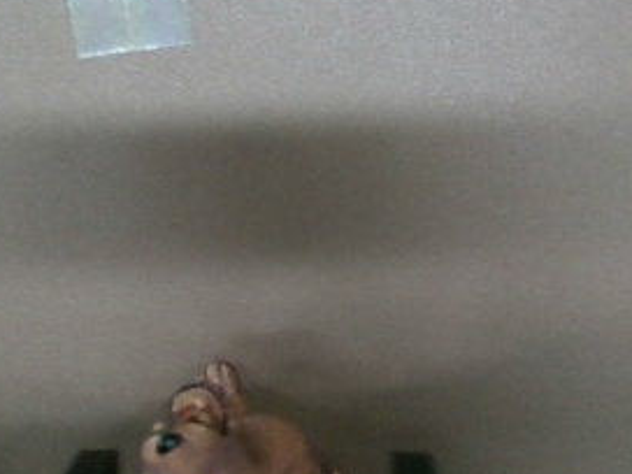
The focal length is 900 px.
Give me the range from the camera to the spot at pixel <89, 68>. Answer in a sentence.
The camera is 179 millimetres from the spot at pixel <89, 68>.
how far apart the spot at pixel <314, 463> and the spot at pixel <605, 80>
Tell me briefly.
Somewhere around 99 millimetres.
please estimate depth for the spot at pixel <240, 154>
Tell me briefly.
184 millimetres.
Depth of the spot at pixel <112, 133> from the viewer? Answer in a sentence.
That's 182 millimetres.
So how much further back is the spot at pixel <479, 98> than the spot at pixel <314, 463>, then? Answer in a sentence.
The spot at pixel <479, 98> is farther by 44 millimetres.
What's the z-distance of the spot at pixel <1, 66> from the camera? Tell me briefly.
Around 179 millimetres.
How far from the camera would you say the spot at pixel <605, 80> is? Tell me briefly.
Somewhere near 182 millimetres.
